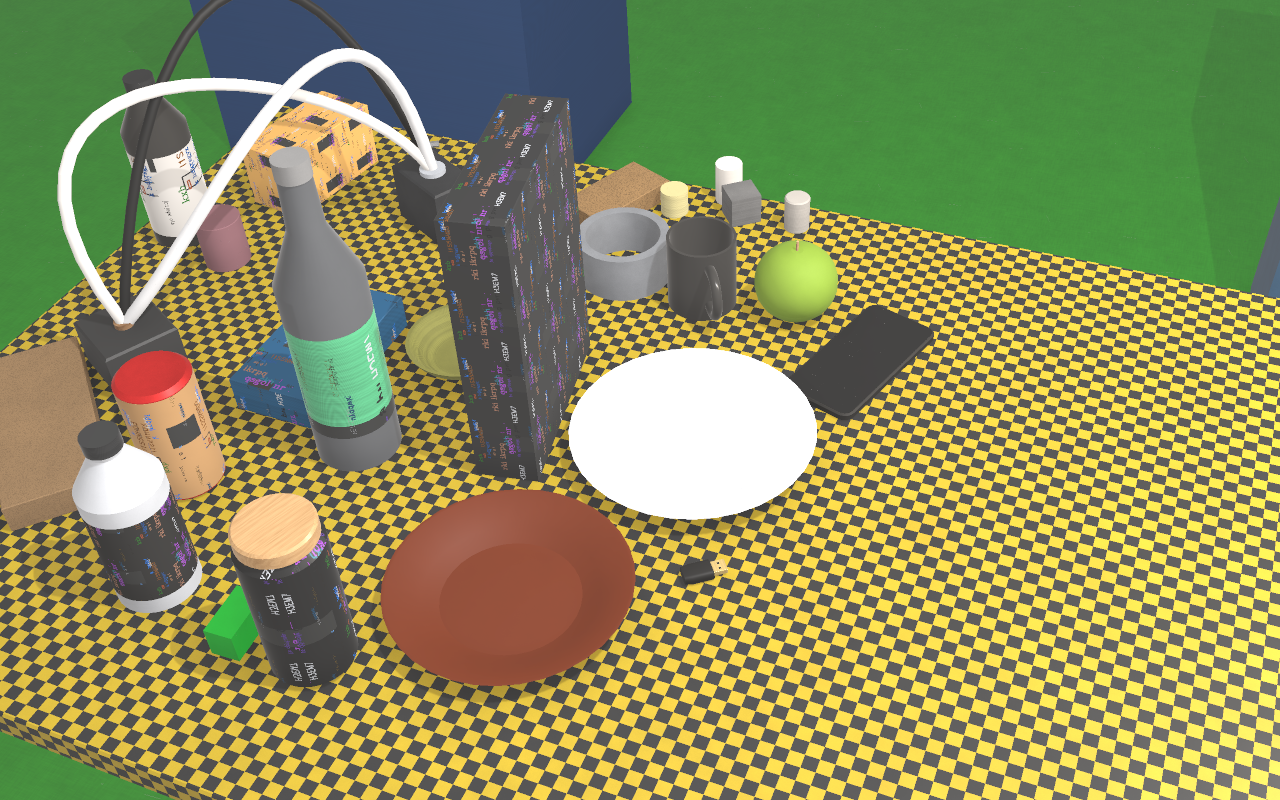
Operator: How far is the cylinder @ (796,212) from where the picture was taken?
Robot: 1.44 m
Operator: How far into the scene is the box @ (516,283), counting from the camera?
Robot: 1.07 m
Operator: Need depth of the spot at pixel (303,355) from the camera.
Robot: 1.14 m
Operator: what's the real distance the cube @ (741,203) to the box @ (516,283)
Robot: 0.45 m
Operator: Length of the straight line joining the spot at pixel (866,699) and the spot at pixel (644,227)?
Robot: 0.59 m
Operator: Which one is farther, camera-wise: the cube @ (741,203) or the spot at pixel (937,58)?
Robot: The spot at pixel (937,58)
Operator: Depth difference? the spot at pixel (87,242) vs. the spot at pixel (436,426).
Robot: 1.65 m
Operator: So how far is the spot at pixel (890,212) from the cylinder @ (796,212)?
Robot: 1.48 m
